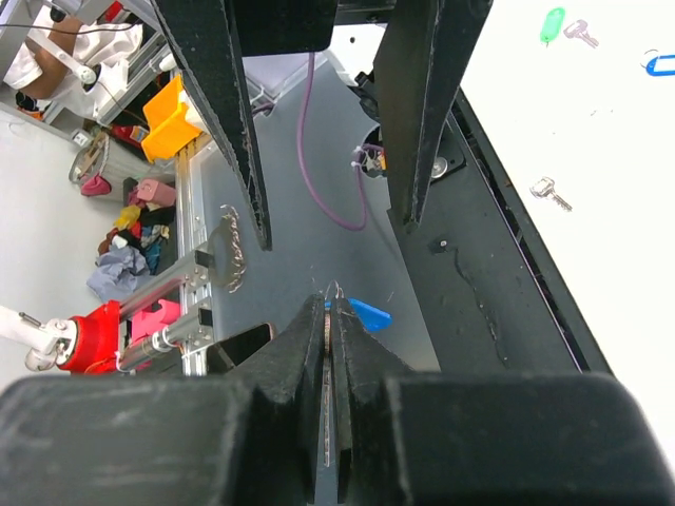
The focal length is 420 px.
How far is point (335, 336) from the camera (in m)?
0.107
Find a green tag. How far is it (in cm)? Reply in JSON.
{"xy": [552, 26], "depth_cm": 51.6}
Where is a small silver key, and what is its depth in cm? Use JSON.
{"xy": [542, 190], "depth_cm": 46.4}
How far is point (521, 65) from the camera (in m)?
0.525
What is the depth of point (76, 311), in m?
2.211
